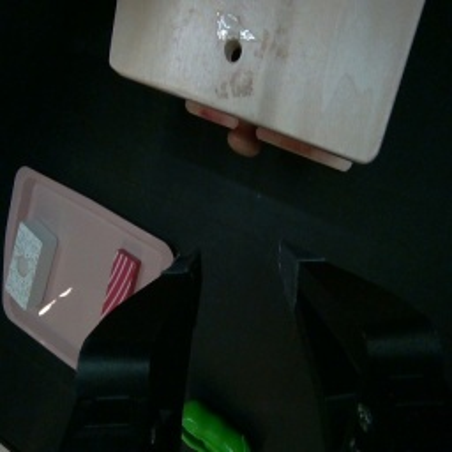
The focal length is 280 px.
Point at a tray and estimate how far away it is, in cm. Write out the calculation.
Pixel: (90, 235)
Opposite edges: (28, 333), (100, 208)
Span in pixels = sqrt((100 - 28)**2 + (333 - 208)**2) = 144 px
Physical span ~ 16.9 cm
Depth = focal length * physical span / span in pixels = 280 * 16.9 / 144 = 32.9 cm
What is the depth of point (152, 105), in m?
0.270
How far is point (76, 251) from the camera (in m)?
0.309
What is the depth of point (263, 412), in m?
0.257
